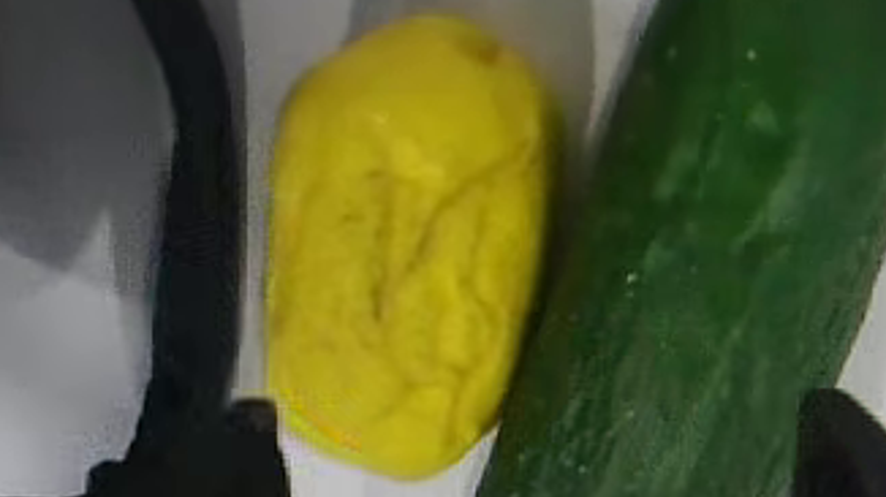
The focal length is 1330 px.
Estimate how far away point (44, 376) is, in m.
0.30
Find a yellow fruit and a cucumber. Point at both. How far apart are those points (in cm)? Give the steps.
Yellow fruit: pixel (417, 142), depth ≈ 19.9 cm
Cucumber: pixel (713, 283), depth ≈ 18.3 cm
Difference in the image plane ≈ 4.7 cm
Depth difference = 19.9 - 18.3 = 1.6 cm
Straight-line distance = √(difference in the image plane² + depth difference²) = √(4.7² + 1.6²) = 5.0 cm
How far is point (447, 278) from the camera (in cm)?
19.7
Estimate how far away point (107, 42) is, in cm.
26.8
